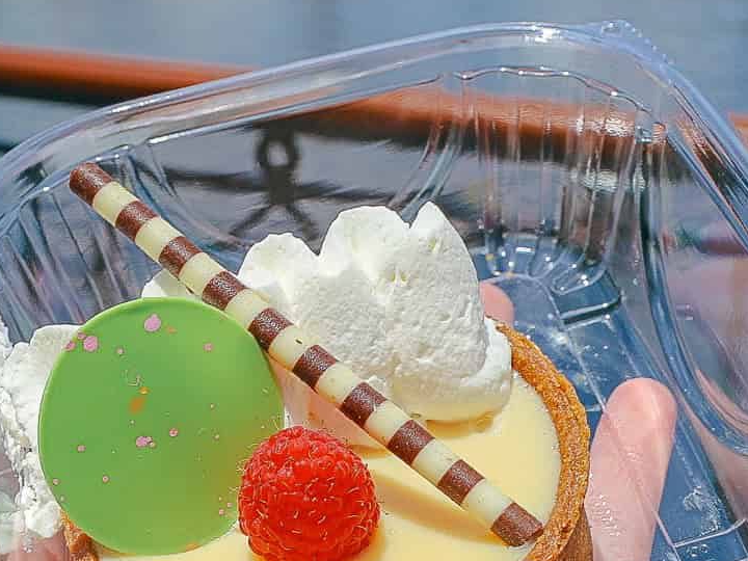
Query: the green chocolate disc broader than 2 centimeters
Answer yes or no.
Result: Yes.
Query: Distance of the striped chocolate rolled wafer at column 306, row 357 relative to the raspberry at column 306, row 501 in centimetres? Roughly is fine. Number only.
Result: 3
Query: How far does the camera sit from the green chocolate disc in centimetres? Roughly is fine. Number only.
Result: 22
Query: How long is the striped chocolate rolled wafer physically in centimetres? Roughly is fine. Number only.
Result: 9
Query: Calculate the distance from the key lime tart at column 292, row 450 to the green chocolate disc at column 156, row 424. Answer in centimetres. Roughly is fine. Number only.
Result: 2
